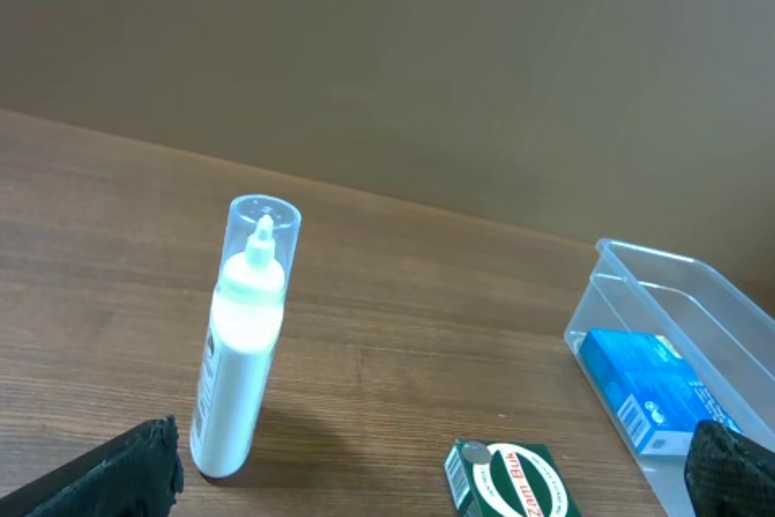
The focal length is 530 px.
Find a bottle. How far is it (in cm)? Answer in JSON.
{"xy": [246, 321], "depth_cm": 21.9}
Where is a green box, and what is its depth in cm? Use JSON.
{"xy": [512, 501], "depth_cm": 27.7}
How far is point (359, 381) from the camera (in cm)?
35.4
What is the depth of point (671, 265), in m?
0.479
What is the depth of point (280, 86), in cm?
54.2
